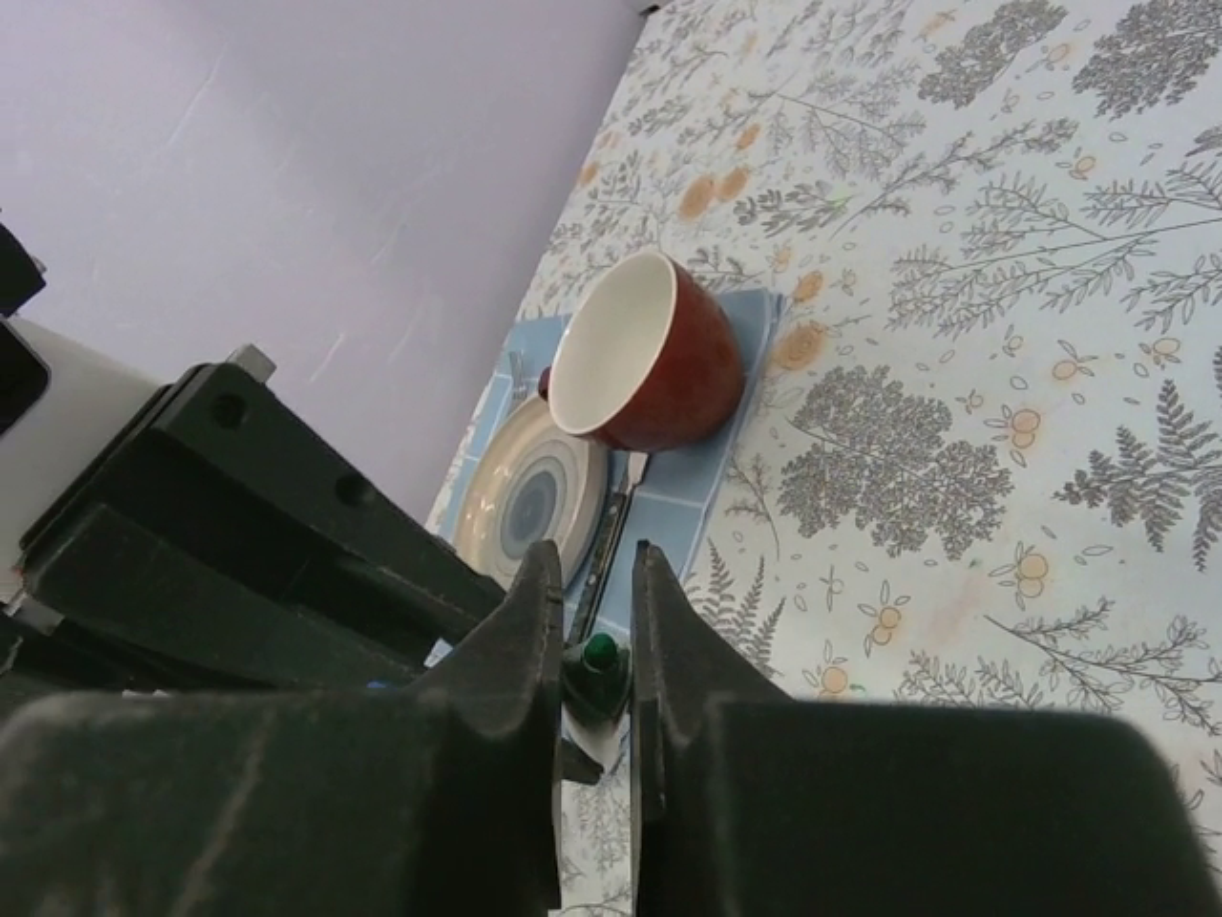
Input: Does the red-brown cup have a width larger than 4.3 cm? Answer yes or no.
Output: Yes
